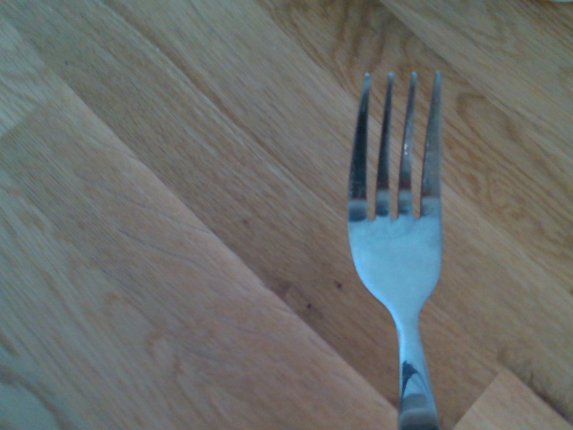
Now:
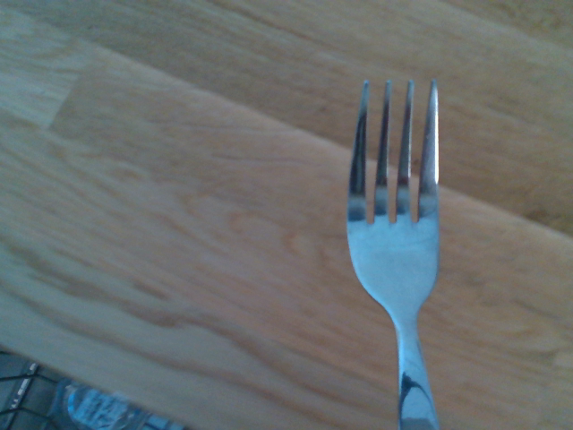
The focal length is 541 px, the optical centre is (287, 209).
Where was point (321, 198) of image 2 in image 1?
[203, 313]
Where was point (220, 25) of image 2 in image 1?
[186, 103]
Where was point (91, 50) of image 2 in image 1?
[58, 86]
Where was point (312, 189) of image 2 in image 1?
[197, 300]
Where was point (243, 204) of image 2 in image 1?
[126, 290]
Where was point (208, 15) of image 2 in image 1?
[179, 89]
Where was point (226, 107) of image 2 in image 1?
[154, 187]
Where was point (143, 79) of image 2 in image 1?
[91, 131]
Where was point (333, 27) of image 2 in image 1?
[293, 143]
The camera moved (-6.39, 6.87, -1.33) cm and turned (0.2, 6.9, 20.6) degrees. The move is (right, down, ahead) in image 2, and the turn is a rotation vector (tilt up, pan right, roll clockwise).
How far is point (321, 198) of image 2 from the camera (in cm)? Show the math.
Match in image 1: (203, 313)
Lens distortion: small
With the camera's turn undone = (203, 313) rotated by (-0.2, -6.9, -20.6) degrees = (180, 352)
Disparity in y = 352 − 198 = 154 px
Pixels from centre = 352 − 209 = 143 px
Depth = (focal length × move down − pixels from centre × move ahead) / disparity = (541 × 6.87 − 143 × (-1.33)) / 154 = (3716.67 − (-190.19)) / 154 = 3906.86 / 154 = 25.4 cm
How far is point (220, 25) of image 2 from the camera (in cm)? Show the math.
Match in image 1: (186, 103)
Lens distortion: small
With the camera's turn undone = (186, 103) rotated by (-0.2, -6.9, -20.6) degrees = (86, 157)
Disparity in x = 86 − 220 = -134 px
Pixels from centre = 86 − 287 = -201 px
Depth = (focal length × move right − pixels from centre × move ahead) / disparity = (541 × (-6.39) − (-201) × (-1.33)) / (-134) = (-3456.99 − 267.33) / (-134) = -3724.32 / (-134) = 27.8 cm
